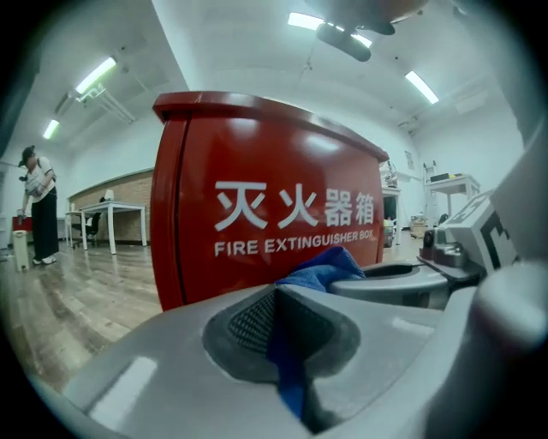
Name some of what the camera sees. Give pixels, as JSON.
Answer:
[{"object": "box", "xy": [282, 196]}]

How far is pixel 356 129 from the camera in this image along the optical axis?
6.902 ft

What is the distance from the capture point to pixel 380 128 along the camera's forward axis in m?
2.21
